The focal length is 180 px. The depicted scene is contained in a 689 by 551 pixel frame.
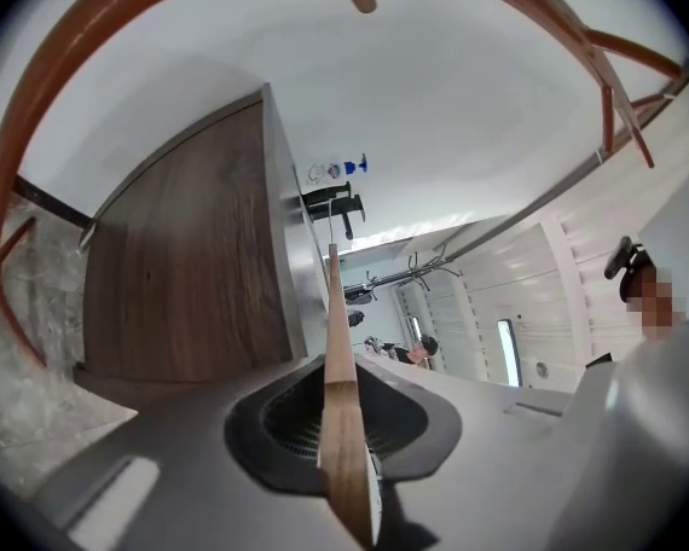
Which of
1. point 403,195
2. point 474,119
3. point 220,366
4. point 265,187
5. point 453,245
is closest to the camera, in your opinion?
point 220,366

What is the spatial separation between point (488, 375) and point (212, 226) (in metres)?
4.052

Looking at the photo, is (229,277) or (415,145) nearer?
(229,277)

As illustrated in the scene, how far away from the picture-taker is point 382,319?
187.68 inches

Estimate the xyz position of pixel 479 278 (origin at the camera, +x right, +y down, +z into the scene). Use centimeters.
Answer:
(207.5, 6.0, 246.8)

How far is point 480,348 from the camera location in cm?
270.7

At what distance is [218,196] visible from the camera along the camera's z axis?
0.171 metres

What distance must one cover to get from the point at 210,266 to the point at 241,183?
9.5 cm

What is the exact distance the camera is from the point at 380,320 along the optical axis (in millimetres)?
4756

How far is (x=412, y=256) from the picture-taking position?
306.0 cm

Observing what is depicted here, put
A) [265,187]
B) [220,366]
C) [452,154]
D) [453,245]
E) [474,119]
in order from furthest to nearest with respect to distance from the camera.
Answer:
1. [453,245]
2. [452,154]
3. [474,119]
4. [265,187]
5. [220,366]

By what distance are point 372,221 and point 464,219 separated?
2.825 ft

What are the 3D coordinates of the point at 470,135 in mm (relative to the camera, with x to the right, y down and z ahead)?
(419, -454, 440)

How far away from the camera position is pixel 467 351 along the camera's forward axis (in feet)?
10.075

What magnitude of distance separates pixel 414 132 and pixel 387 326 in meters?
4.754

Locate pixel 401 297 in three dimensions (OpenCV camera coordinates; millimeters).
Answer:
(1585, 624, 4928)

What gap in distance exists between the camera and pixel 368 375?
0.278 ft

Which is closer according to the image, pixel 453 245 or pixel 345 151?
pixel 345 151

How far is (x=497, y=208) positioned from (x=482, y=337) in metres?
2.443

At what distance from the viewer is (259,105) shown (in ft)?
0.665

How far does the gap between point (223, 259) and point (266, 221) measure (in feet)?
0.184

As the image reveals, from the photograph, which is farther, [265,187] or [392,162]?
[392,162]

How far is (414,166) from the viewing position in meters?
0.558
